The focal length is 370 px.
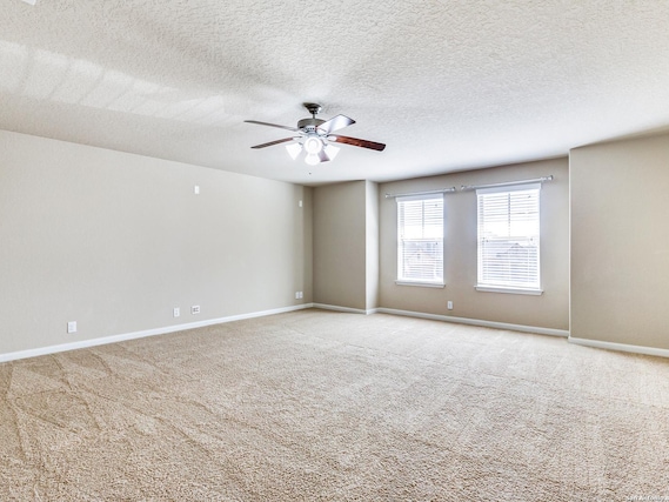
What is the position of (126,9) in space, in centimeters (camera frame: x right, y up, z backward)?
(-112, 130, -203)

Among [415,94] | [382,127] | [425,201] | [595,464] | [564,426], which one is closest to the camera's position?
[595,464]

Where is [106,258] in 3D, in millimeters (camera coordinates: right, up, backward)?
(-2947, -92, -4895)

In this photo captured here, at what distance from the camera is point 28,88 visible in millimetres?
3034

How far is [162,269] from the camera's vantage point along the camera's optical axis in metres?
5.42

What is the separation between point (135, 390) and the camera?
127 inches

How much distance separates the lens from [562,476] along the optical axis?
1910 mm

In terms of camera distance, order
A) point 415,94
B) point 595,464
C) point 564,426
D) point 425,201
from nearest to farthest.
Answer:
point 595,464, point 564,426, point 415,94, point 425,201

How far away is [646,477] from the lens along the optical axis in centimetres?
187

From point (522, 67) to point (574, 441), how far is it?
2.52 metres

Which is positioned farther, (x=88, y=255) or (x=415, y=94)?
(x=88, y=255)

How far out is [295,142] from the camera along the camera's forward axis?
3736 mm

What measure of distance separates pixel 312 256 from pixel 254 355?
11.7 feet

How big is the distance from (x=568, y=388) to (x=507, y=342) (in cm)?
156

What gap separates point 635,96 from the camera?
9.84 ft

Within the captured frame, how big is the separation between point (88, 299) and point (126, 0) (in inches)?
155

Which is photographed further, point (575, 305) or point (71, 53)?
point (575, 305)

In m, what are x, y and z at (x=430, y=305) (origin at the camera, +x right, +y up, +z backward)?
(1.68, -0.94, -6.31)

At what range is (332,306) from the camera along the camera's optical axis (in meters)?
7.29

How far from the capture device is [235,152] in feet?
16.1

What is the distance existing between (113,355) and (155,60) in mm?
3301

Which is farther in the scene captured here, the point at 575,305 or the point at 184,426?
the point at 575,305

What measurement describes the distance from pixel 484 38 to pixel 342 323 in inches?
179
